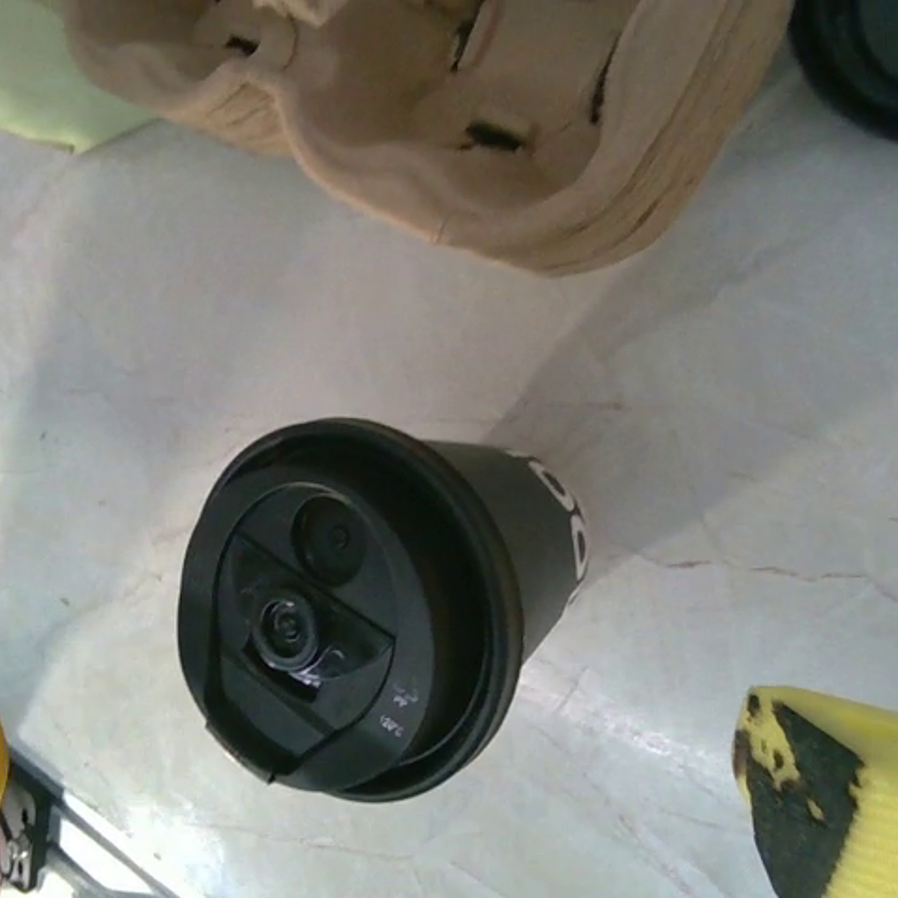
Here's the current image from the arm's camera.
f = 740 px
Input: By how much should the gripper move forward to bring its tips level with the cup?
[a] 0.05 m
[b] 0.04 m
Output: [a]
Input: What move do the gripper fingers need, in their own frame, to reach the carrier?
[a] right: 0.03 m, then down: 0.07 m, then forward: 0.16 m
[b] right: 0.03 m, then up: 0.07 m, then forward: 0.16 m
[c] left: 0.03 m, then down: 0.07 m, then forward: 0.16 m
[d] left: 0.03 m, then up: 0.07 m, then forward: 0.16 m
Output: [b]
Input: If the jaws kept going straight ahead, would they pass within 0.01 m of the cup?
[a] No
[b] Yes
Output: [a]
